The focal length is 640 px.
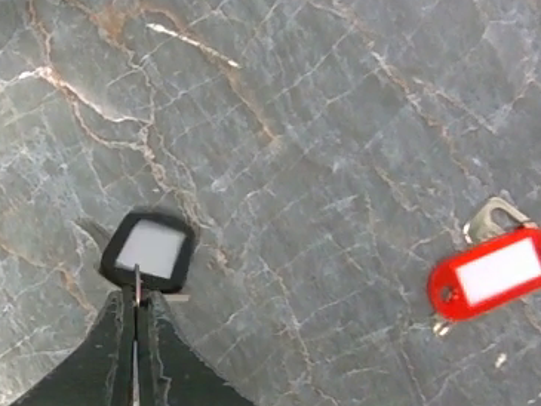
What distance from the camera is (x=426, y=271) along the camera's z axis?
0.239 metres

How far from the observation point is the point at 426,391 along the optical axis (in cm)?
23.7

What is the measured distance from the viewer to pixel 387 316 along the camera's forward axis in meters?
0.234

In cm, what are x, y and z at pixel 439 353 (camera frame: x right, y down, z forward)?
(5.8, 5.3, 23.9)

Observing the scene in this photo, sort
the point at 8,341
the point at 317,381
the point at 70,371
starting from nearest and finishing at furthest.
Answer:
1. the point at 70,371
2. the point at 8,341
3. the point at 317,381

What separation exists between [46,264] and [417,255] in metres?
0.128

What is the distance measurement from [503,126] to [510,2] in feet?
0.147

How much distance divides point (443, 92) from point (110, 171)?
12.1 centimetres

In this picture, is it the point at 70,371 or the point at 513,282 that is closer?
the point at 70,371

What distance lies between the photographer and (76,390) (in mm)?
84

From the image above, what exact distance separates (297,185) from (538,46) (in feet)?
0.339

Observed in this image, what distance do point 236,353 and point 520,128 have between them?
0.130 metres

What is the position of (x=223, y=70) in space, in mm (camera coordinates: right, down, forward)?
(-17, -45, 220)

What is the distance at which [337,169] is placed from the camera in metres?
0.231

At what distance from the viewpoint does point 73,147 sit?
204 millimetres

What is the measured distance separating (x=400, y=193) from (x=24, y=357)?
0.462 ft

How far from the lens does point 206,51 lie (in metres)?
0.219

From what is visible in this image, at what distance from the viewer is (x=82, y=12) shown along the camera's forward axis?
0.207 meters

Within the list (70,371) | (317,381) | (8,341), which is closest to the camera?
(70,371)

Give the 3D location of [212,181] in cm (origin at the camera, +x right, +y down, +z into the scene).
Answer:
(-2.0, -0.7, 21.7)

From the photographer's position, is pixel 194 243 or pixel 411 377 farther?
pixel 411 377

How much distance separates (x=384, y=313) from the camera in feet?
0.766

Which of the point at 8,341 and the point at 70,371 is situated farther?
the point at 8,341
